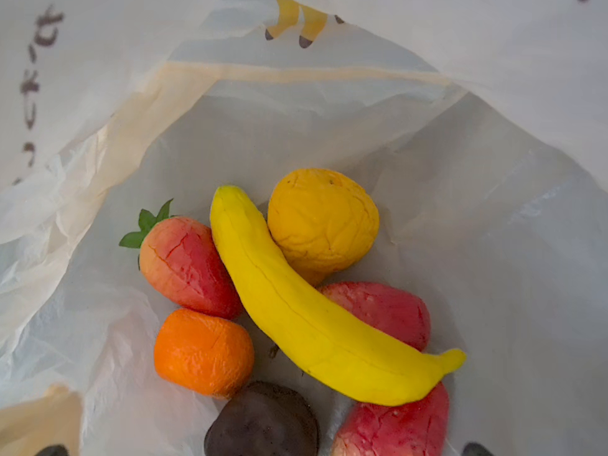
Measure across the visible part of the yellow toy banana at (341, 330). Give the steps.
True span ~ 13.8 cm
Endpoints: (212, 236), (427, 393)
Span in pixels = sqrt((427 - 212)**2 + (393 - 236)**2) = 266 px
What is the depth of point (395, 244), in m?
0.27
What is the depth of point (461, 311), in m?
0.24
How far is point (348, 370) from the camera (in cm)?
19.2
